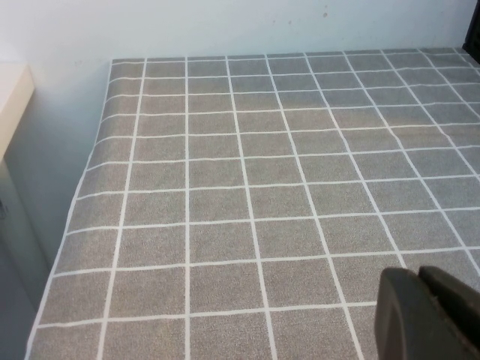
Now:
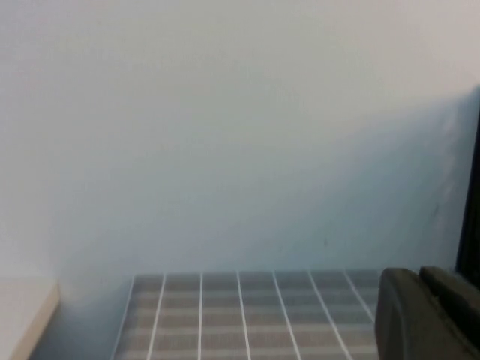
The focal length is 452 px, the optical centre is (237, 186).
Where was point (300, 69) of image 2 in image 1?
out of view
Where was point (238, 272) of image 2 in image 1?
[226, 55]
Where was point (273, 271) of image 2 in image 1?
[265, 54]
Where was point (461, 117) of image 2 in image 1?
out of view
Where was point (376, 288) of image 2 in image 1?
[376, 68]
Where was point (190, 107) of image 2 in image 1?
out of view
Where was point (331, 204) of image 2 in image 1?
out of view
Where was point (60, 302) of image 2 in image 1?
[35, 87]
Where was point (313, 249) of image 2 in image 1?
[310, 25]
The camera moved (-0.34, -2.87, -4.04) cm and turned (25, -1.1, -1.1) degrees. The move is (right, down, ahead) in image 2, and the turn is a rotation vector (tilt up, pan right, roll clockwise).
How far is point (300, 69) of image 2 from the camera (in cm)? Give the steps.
In image 1: out of view, so can't triangulate
Depth by eye ~ 55.1 cm
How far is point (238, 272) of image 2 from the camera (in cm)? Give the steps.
In image 1: (226, 55)
Lens distortion: small
Without the rotation = (226, 55) rotated by (-25, 1.1, 1.1) degrees = (236, 256)
Parallax in y = 256 - 272 = -16 px
Pixels from centre = 256 - 186 = 70 px
Depth = (focal length * move down - pixels from centre * move ahead) / parallax = (452 * (-2.87) - 70 * (-4.04)) / (-16) = (-1297.24 - (-282.8)) / (-16) = -1014.44 / (-16) = 63.4 cm
